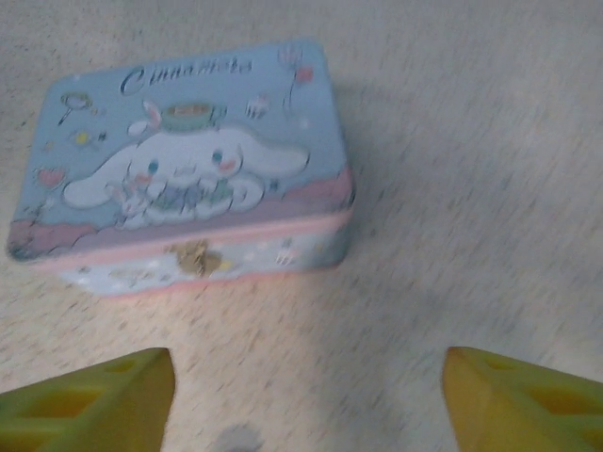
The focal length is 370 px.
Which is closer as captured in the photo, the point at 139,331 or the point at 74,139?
the point at 74,139

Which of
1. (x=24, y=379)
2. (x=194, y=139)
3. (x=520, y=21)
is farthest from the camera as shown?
(x=520, y=21)

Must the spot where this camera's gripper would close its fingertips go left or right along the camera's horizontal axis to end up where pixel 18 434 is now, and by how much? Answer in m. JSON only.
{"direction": "left", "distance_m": 0.047}

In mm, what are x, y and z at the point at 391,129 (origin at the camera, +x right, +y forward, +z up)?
(69, 288, 79)

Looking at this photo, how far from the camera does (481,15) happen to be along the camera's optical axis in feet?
1.12

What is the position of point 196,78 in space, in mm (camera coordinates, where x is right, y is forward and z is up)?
(-64, 220, 91)

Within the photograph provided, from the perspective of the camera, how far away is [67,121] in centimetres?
21.4

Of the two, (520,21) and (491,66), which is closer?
(491,66)

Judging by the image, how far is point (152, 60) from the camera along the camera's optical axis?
0.35 meters

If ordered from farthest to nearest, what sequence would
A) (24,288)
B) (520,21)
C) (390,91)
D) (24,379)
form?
(520,21) → (390,91) → (24,288) → (24,379)

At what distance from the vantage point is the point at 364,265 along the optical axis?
240 millimetres

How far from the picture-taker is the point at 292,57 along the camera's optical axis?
22.2cm

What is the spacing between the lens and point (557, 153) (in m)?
0.27

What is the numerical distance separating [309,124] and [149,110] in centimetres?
9.4

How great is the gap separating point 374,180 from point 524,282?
117 mm

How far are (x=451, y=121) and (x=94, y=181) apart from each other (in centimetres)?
25.2

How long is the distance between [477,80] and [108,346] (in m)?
0.34

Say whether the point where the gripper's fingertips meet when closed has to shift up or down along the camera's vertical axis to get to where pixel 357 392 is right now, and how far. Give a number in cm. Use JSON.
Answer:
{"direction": "down", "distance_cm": 5.7}

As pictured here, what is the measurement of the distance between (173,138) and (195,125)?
0.01 metres

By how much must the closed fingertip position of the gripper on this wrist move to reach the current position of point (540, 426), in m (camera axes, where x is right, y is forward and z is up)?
(0.036, -0.036, 0.004)

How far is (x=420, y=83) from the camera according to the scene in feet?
1.01

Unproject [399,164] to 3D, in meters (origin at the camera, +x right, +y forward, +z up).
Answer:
(0.072, 0.272, 0.048)

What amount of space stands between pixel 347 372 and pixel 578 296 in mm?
147

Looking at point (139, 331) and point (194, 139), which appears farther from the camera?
point (139, 331)

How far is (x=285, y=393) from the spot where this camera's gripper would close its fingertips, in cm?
13.0

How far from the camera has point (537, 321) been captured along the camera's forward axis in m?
0.22

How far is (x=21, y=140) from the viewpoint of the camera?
1.026ft
